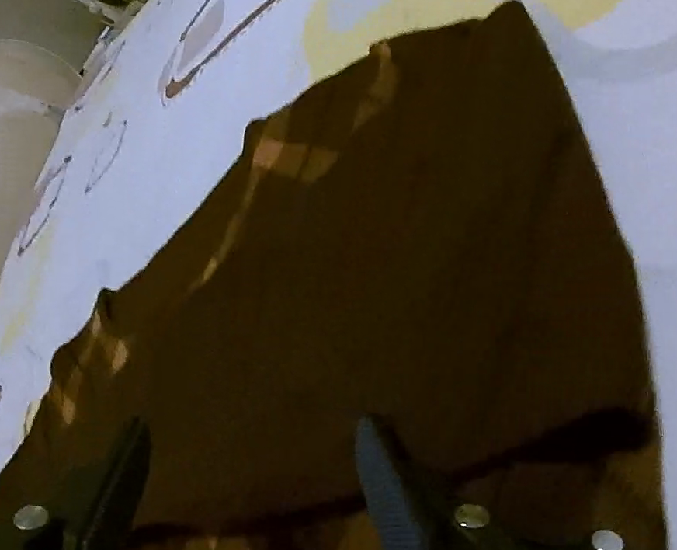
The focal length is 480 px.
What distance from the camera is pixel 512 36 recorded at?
159 mm

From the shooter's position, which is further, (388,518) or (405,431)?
(405,431)

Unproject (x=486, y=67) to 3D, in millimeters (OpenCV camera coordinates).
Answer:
(58, -77, 162)

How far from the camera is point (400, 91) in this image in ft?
0.629

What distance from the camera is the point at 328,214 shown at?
19.8 centimetres

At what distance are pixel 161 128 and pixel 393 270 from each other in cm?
38.4

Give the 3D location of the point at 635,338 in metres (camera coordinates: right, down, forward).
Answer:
(0.073, 0.014, 0.099)

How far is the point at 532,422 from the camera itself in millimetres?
108

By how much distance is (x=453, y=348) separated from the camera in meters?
0.135

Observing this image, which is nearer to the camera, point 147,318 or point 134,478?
point 134,478

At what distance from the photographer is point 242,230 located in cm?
23.8

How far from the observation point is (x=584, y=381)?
10.3cm

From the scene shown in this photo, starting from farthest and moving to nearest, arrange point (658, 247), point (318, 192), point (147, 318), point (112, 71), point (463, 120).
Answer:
point (112, 71), point (147, 318), point (318, 192), point (463, 120), point (658, 247)

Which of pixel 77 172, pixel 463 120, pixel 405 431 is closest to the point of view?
pixel 405 431

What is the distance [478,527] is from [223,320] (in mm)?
167

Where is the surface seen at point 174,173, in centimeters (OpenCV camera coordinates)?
(-13.1, -8.4, 36.8)

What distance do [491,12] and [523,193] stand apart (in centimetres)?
9.3

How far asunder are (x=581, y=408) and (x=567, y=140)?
7.8cm

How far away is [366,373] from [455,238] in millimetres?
52

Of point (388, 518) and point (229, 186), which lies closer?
point (388, 518)

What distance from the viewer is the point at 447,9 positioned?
211mm

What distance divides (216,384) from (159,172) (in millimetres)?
263

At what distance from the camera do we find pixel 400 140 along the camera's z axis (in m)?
0.184
